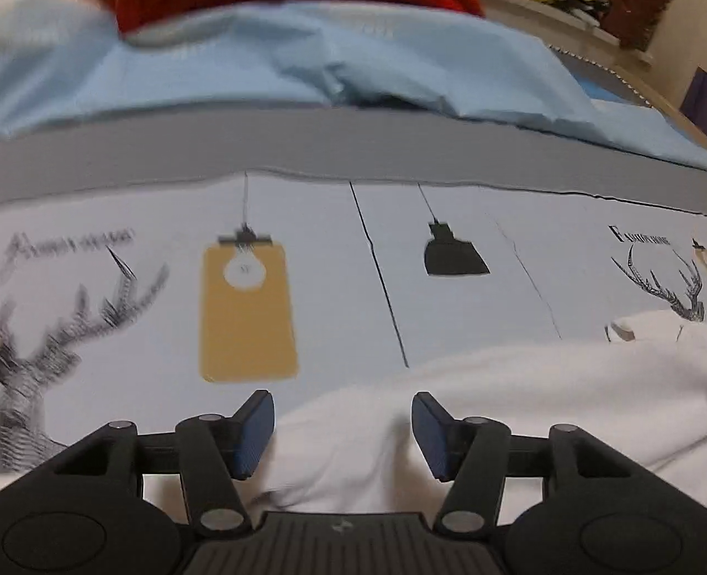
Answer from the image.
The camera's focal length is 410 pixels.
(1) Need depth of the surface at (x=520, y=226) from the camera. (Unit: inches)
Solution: The distance from the camera to the surface at (x=520, y=226) is 14.1 inches.
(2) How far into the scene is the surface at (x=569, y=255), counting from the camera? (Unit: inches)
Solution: The camera sees the surface at (x=569, y=255) at a depth of 13.6 inches.
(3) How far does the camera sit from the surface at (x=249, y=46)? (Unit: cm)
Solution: The surface at (x=249, y=46) has a depth from the camera of 45.7 centimeters.
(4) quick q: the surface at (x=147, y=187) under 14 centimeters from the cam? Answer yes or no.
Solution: no
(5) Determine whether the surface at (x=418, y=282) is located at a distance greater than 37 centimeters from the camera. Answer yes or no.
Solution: no
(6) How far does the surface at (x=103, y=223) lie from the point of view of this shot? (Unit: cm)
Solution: In camera coordinates, the surface at (x=103, y=223) has a depth of 28.3 centimeters.
